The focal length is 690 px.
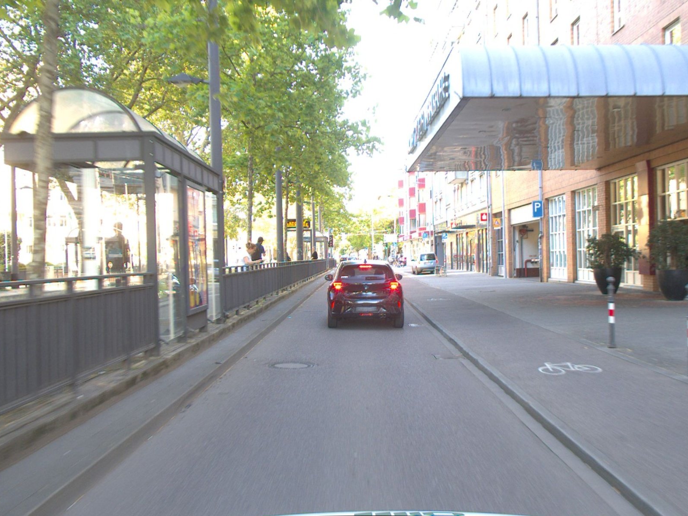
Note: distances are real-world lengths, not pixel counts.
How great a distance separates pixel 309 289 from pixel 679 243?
16.6m

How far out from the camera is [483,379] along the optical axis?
9.12 m

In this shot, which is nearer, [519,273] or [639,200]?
[639,200]

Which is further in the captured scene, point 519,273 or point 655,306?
point 519,273

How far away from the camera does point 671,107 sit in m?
15.0

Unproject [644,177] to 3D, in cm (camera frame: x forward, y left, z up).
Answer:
(2208, -973, 248)

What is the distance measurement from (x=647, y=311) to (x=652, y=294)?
469 cm

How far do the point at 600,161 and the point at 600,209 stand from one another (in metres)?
2.87

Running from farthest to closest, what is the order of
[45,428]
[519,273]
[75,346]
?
[519,273], [75,346], [45,428]

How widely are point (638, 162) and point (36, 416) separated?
21606mm

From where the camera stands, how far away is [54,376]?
5614mm

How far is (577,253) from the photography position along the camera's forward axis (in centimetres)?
2954

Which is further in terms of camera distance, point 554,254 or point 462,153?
point 554,254

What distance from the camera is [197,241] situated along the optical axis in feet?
34.8

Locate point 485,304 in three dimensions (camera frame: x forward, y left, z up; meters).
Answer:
(20.53, -4.20, -1.31)

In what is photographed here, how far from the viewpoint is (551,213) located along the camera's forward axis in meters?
33.3

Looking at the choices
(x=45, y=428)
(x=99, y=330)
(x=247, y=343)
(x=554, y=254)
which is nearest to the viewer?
(x=45, y=428)

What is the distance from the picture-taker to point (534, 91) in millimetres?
14039

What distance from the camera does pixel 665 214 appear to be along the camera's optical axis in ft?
71.1

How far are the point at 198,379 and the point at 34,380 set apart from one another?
3.16 metres

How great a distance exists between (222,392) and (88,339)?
2.27 meters

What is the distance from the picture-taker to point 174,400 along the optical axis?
23.4 feet

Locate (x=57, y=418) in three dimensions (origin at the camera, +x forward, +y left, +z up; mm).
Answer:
(5411, 2189, -1172)
